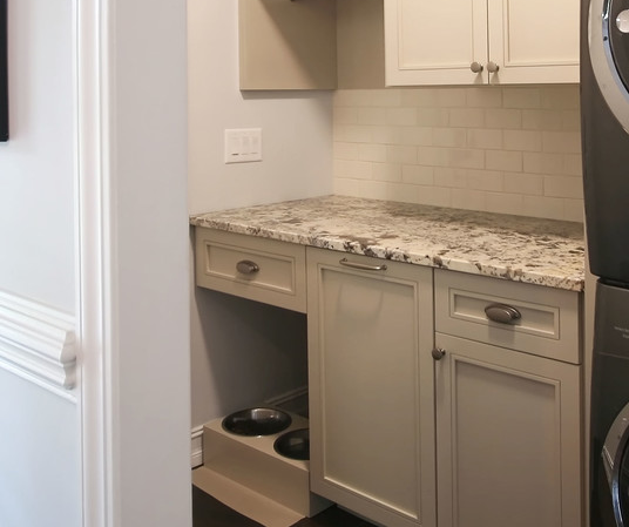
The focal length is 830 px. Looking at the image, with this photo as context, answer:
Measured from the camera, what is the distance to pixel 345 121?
338cm

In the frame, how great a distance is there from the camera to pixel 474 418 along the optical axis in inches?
87.7

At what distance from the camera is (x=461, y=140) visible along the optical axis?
2966 mm

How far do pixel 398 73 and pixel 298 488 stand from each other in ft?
4.57

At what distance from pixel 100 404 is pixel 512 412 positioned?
4.17 feet

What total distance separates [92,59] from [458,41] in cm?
159

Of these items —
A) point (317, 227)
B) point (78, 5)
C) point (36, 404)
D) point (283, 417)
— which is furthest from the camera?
point (283, 417)

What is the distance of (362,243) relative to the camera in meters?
2.41

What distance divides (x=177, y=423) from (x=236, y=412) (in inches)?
79.6

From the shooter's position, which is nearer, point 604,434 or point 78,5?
point 78,5

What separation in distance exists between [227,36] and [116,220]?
208cm

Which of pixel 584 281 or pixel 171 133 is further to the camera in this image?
pixel 584 281

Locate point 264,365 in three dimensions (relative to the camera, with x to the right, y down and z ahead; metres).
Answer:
(-0.20, 0.41, 3.38)

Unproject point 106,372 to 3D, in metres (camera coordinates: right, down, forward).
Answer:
(-0.29, 0.15, 1.15)

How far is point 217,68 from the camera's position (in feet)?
9.89

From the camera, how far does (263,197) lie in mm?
3213

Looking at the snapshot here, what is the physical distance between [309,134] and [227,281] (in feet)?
2.58

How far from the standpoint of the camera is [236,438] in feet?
9.81

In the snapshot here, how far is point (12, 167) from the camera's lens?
1.30 metres

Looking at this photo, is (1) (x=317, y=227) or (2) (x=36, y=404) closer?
(2) (x=36, y=404)

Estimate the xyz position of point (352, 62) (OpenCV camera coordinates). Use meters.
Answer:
(0.15, -0.81, 3.29)

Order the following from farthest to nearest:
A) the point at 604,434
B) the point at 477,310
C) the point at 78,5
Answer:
the point at 477,310 → the point at 604,434 → the point at 78,5

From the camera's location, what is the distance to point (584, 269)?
6.49ft
